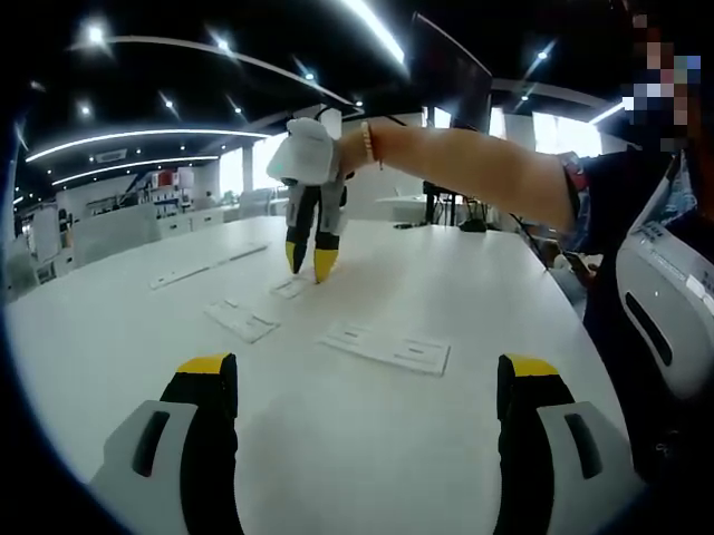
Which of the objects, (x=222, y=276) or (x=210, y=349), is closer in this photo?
(x=210, y=349)

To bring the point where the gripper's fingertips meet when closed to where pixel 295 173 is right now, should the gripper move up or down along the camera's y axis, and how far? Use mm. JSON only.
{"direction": "up", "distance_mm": 145}

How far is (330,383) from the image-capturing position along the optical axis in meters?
0.149

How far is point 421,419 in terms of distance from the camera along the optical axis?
0.117m

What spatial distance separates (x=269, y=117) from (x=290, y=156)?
5247mm

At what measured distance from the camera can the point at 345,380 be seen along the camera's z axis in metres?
0.152

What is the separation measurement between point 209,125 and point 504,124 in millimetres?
6083

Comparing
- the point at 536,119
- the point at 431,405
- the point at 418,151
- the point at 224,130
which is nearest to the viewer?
the point at 431,405

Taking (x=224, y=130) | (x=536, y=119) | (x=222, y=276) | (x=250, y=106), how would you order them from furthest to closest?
(x=224, y=130) → (x=250, y=106) → (x=536, y=119) → (x=222, y=276)

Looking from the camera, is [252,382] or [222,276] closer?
[252,382]

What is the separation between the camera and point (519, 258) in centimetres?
43.6

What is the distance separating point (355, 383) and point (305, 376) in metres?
0.037

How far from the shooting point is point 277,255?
1.489 feet

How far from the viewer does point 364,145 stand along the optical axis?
0.286 meters

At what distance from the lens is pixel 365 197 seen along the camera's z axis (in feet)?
15.607

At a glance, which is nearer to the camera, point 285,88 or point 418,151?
point 418,151

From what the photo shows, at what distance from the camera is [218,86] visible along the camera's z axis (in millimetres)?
2451

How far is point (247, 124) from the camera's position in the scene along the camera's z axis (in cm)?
420.8

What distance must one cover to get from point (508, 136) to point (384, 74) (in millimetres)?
2501

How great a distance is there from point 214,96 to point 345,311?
181.10 inches

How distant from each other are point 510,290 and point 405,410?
9.70 inches

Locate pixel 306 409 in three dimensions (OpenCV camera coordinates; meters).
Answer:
(-0.037, 0.094, 0.125)

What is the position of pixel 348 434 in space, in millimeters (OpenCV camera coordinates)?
(-9, 99, 108)

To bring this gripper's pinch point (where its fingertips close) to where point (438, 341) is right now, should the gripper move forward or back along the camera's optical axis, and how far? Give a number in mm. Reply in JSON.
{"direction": "forward", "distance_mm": 70}

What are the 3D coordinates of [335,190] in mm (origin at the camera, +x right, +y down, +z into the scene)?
(-37, -89, 287)

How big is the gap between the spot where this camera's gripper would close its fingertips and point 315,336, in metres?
0.093

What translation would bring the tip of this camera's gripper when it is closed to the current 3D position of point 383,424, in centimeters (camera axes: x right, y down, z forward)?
(1.3, 4.6, -0.9)
